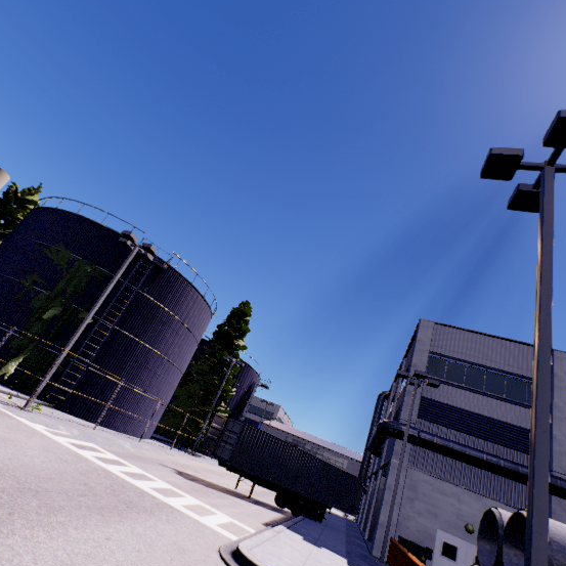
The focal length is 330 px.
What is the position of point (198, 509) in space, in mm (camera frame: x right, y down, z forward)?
(-3014, 7999, 10964)

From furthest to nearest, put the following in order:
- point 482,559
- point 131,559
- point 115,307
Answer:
point 115,307 → point 482,559 → point 131,559

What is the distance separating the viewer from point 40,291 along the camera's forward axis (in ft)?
68.1

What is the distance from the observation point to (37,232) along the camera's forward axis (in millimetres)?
23101

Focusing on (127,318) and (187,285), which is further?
(187,285)

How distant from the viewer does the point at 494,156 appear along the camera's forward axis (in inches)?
307

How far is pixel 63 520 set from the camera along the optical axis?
561 cm

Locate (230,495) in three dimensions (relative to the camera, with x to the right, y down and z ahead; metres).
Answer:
(-2.89, 11.68, 17.14)

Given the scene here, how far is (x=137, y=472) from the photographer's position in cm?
1250

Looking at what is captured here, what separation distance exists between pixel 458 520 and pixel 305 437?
52304mm

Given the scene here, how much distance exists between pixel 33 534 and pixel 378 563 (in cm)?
1708

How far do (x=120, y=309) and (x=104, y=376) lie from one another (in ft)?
15.2

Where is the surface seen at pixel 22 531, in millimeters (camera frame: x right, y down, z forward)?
(-4030, 3844, 4631)

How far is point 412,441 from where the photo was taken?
19.2 meters

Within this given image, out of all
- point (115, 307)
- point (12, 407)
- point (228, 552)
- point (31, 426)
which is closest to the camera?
point (228, 552)

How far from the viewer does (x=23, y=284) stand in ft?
68.2

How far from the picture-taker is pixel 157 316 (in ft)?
80.1

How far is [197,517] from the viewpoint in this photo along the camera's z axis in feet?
32.4

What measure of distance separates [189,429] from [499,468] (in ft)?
80.9

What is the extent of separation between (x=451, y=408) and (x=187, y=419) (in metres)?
24.3

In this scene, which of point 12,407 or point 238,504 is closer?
point 12,407

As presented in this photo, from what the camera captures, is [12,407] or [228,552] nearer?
[228,552]

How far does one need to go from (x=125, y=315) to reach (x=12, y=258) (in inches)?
341
